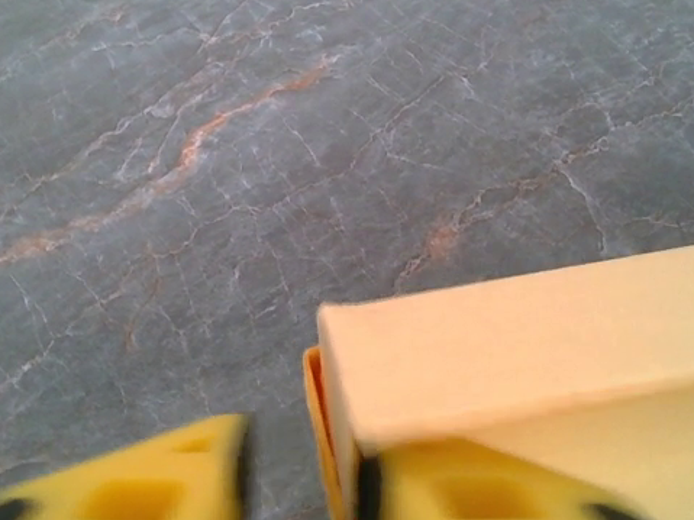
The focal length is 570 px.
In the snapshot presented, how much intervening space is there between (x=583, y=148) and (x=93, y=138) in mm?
213

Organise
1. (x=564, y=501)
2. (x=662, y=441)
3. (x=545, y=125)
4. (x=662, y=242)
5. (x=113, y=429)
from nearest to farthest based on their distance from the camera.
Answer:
(x=564, y=501), (x=662, y=441), (x=113, y=429), (x=662, y=242), (x=545, y=125)

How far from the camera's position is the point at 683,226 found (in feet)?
0.76

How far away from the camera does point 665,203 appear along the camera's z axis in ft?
0.78

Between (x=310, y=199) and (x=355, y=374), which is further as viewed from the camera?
(x=310, y=199)

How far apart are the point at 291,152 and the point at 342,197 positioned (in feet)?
0.10

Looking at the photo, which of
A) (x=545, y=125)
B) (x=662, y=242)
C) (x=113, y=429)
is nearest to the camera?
(x=113, y=429)

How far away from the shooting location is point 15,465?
0.617ft

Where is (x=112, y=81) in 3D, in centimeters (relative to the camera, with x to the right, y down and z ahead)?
(-11.2, -8.5, 25.8)

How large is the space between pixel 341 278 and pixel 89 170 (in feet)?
0.40

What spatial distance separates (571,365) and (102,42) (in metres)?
0.27

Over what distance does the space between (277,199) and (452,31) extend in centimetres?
12.4

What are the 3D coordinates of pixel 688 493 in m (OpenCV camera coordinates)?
(0.061, 0.041, 0.108)

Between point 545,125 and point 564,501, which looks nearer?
point 564,501

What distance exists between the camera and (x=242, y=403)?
199 millimetres

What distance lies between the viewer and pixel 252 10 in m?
0.28

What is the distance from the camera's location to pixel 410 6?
0.28 metres

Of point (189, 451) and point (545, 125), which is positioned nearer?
point (189, 451)

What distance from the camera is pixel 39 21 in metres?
0.28

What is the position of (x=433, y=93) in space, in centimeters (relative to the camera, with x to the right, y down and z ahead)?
(3.9, -7.5, 25.8)

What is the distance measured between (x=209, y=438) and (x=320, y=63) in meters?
0.22

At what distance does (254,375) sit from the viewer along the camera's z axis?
203 mm

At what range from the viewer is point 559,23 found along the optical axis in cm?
27.7
